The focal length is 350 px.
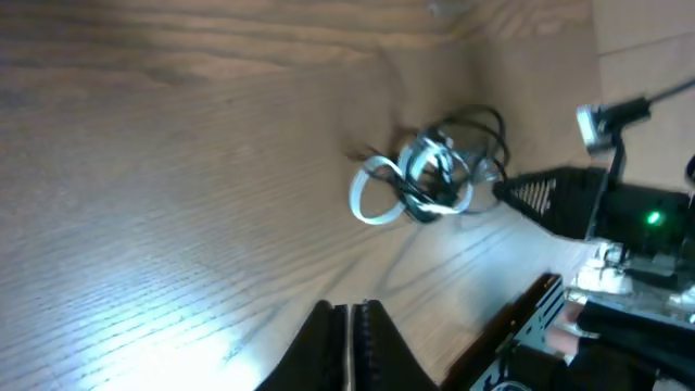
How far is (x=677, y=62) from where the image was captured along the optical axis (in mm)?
647

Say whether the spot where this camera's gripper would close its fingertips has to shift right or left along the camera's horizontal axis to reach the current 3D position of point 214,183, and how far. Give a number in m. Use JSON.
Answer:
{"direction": "left", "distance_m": 0.097}

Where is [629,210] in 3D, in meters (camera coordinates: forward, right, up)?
(0.283, 0.227, -0.011)

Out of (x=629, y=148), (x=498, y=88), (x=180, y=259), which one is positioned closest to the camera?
(x=180, y=259)

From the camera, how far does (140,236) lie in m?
0.225

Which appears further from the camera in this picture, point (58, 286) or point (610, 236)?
point (610, 236)

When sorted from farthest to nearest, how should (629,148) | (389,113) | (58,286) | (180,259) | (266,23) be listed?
1. (629,148)
2. (389,113)
3. (266,23)
4. (180,259)
5. (58,286)

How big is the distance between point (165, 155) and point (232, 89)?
0.069 metres

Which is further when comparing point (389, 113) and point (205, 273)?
point (389, 113)

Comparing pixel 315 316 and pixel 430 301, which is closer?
pixel 315 316

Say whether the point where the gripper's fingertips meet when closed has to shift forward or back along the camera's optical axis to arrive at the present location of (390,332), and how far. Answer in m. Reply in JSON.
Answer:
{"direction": "back", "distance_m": 0.021}

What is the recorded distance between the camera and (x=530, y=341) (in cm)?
50.5

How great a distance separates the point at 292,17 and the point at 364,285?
25.0 cm

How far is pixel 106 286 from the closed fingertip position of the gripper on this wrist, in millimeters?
191

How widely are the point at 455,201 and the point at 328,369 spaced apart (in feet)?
1.250

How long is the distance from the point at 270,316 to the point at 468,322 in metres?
0.287

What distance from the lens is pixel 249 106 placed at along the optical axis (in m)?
0.270

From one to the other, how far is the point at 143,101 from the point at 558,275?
649mm

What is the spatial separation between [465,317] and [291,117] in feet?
1.104

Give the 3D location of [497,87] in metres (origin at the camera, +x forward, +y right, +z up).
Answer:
(0.501, 0.211, 0.155)

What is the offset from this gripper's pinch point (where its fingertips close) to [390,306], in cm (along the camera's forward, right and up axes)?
(27.4, 4.3, -8.2)

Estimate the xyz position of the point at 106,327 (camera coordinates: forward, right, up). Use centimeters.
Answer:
(21.4, -14.9, -8.1)

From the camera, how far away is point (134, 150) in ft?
0.730

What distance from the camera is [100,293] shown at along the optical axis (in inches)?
8.35

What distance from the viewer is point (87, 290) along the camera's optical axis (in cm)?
20.8

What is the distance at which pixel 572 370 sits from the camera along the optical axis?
1.249 ft

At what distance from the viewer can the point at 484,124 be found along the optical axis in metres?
0.479
